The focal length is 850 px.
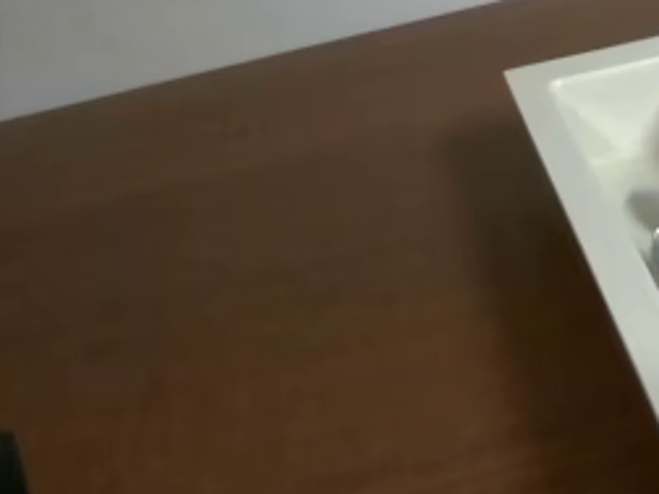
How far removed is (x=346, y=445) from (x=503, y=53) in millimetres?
310

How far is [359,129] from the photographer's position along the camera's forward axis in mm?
505

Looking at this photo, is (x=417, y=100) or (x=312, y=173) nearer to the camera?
(x=312, y=173)

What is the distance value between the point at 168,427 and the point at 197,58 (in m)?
0.343

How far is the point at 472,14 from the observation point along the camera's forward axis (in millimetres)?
595

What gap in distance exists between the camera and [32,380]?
1.326 feet

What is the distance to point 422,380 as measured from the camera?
1.104 feet

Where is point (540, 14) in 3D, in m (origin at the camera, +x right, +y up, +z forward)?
(0.147, 0.162, 0.568)

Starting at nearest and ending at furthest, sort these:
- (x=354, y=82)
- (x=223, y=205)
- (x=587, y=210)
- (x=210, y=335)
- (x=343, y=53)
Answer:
(x=587, y=210) → (x=210, y=335) → (x=223, y=205) → (x=354, y=82) → (x=343, y=53)

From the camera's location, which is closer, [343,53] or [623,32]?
[623,32]

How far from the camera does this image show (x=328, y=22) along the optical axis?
611 millimetres

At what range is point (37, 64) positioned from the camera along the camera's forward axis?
62.6 centimetres

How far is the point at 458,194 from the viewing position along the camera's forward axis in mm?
425

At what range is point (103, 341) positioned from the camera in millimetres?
412

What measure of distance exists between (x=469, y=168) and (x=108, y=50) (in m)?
0.309

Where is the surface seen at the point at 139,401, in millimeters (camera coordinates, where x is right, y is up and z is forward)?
(-77, -63, 373)

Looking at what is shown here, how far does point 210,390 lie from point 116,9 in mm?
342

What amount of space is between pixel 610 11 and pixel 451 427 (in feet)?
1.151

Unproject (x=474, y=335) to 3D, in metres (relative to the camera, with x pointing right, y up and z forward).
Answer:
(0.060, -0.036, 0.347)

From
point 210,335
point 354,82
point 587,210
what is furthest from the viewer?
point 354,82

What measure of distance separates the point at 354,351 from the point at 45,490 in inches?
5.06

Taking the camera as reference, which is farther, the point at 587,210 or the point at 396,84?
the point at 396,84

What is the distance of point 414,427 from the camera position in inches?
12.62
